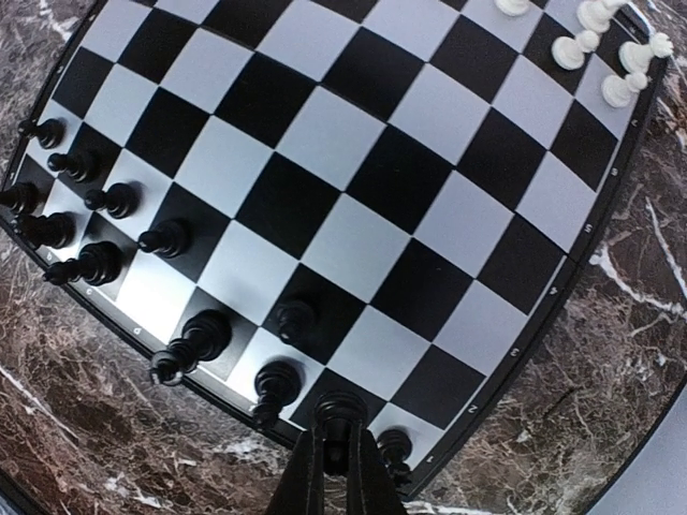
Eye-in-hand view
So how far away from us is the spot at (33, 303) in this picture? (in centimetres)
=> approx. 16.9 cm
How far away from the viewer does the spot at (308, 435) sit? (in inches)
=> approx. 3.5 in
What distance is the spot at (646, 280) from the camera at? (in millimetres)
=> approx. 154 mm
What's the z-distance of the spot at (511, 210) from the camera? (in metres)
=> approx. 0.138 m
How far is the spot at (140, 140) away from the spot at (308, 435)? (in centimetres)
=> approx. 13.5 cm
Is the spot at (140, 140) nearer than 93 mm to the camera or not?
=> no
